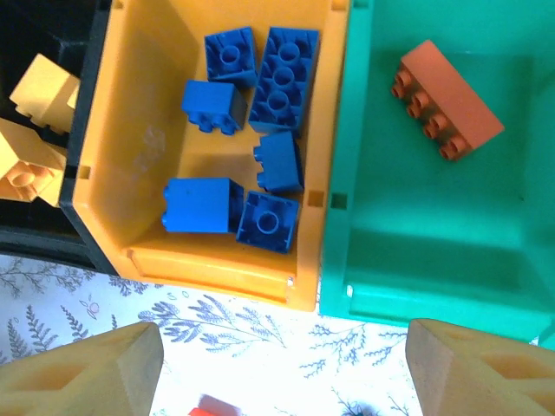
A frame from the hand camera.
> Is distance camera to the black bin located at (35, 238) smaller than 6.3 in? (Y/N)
N
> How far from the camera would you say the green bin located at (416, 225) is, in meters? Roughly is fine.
0.20 m
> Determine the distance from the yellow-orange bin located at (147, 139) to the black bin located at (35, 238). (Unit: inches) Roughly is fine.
4 in
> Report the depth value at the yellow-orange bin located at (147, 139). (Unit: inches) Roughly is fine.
8 in
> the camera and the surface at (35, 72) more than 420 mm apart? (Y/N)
N
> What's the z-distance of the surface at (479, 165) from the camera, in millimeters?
202 mm
